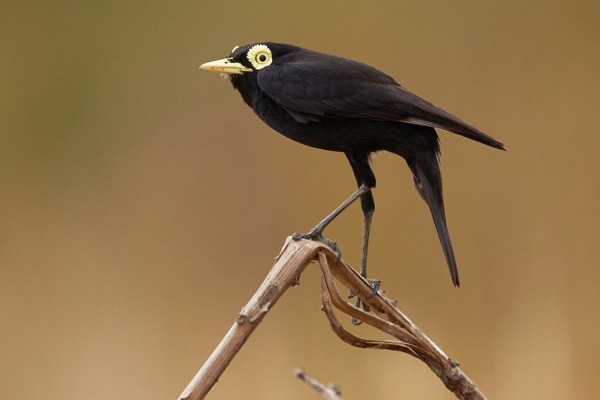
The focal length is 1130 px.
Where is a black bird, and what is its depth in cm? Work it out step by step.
Pixel: (347, 121)
Endpoints: (234, 49), (441, 181)
Size in pixels = √((441 - 234)² + (181 - 49)²) = 246 px
Actual size ≈ 7.8 cm
Depth = focal length · actual size / size in pixels = 1130 · 7.8 / 246 = 35.8 cm
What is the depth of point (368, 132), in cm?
35.5
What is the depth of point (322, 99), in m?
0.35
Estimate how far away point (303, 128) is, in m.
0.36
